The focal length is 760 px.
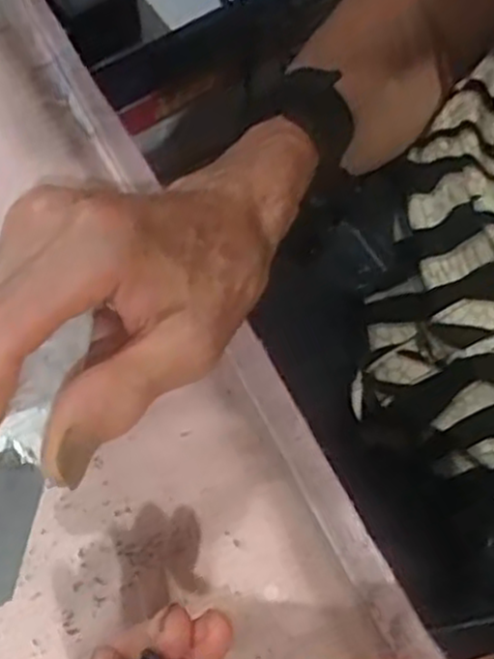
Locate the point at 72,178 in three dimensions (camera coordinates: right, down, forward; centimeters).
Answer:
(-6.9, -5.9, 30.4)

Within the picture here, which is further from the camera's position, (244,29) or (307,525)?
(244,29)

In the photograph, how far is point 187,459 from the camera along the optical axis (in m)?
0.27

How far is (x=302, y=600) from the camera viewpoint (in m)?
0.26

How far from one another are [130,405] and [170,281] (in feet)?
0.13

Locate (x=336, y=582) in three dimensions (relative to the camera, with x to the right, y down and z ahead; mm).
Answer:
(31, 89, 265)

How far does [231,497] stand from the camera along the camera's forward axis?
269 mm

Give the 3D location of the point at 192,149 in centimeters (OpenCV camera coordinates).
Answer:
(-4.4, -13.8, 61.3)

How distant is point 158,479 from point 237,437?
0.03 m

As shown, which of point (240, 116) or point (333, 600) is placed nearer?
point (333, 600)

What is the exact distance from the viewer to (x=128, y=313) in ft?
0.78

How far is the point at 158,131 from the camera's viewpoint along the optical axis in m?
0.59

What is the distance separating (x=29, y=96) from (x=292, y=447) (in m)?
0.18

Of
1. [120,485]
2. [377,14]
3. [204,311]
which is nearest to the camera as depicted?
[204,311]

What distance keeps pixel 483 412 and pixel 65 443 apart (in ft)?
0.82

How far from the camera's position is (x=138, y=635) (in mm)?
204

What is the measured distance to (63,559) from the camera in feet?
0.84

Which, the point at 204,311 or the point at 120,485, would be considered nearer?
the point at 204,311

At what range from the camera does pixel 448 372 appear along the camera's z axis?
401 mm

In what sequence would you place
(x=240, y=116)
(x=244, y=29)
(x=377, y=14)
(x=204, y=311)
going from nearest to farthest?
(x=204, y=311) → (x=377, y=14) → (x=244, y=29) → (x=240, y=116)

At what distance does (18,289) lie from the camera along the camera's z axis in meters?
0.22

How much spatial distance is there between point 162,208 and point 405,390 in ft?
0.71

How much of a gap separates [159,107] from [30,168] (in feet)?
0.95
